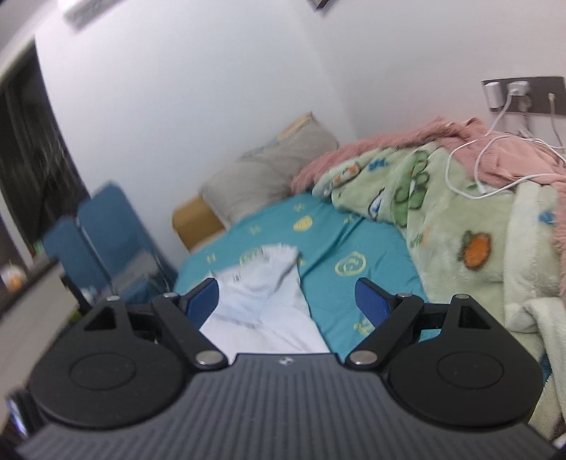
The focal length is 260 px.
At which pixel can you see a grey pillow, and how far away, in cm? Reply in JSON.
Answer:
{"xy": [269, 177], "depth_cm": 117.0}

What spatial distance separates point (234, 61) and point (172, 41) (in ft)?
1.287

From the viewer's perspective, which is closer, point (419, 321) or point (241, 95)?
point (419, 321)

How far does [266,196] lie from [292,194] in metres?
0.119

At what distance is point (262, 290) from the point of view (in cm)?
56.7

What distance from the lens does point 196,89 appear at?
1.211 meters

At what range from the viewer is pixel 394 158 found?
26.95 inches

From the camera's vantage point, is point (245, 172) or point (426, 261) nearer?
point (426, 261)

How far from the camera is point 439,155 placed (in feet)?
1.626

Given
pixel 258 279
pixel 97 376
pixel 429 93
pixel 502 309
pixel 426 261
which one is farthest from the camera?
pixel 429 93

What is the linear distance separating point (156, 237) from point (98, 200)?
1.389ft

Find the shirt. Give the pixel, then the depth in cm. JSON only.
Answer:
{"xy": [262, 301], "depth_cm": 53.6}

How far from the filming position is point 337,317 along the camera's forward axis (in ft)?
1.444

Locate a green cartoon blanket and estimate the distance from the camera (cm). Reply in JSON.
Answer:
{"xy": [442, 219], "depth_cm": 37.7}

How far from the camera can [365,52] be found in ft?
2.930

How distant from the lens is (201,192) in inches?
49.46

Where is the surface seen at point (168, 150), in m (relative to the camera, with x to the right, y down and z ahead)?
(-0.634, -0.365, 1.269)

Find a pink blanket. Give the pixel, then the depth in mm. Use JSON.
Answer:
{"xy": [495, 149], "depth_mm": 349}

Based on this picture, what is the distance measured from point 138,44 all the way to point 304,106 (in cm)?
104.5

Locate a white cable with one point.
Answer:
(480, 187)

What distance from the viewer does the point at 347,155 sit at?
87.0 centimetres

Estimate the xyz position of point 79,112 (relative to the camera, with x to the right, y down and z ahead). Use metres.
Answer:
(-1.216, -0.624, 1.084)
